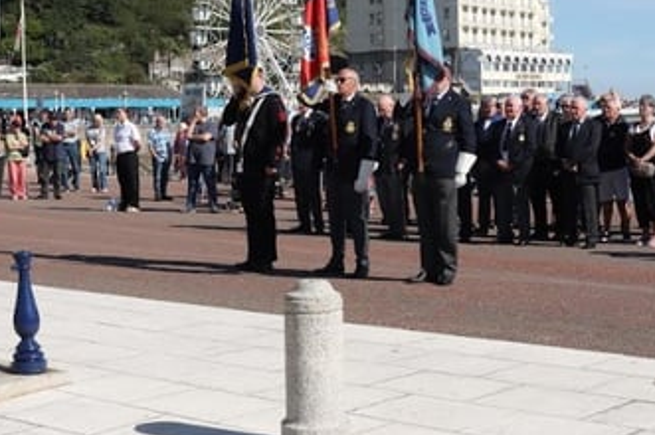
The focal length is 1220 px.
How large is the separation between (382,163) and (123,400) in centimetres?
1075

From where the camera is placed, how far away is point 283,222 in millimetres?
21906

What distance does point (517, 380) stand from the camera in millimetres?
8227

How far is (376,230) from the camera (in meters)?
19.6

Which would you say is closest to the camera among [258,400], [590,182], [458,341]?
[258,400]

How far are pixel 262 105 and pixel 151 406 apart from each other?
6.99 metres

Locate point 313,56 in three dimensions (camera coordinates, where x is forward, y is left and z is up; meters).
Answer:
(18.91, 0.21, 2.51)

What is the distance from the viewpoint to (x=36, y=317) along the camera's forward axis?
8.22 metres

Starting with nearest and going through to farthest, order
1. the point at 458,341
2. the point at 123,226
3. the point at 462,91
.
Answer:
1. the point at 458,341
2. the point at 462,91
3. the point at 123,226

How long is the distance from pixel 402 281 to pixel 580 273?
2.17 metres

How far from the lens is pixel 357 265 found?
13.8m

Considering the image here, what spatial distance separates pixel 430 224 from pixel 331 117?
2.17 m

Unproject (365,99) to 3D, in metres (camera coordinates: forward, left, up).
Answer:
(14.02, -0.43, 1.36)

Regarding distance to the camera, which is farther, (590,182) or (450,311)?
(590,182)

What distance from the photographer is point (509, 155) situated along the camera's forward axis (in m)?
17.4

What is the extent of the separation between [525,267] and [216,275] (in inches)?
145

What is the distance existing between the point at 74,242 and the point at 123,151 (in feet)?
20.6

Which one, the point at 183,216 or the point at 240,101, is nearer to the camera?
the point at 240,101

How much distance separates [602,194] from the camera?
17.4 metres

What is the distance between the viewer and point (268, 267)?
1431 cm

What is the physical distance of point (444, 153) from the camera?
13.0 metres

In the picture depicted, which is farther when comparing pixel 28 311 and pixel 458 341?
pixel 458 341

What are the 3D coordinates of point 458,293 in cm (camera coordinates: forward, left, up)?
(1237, -132, -77)
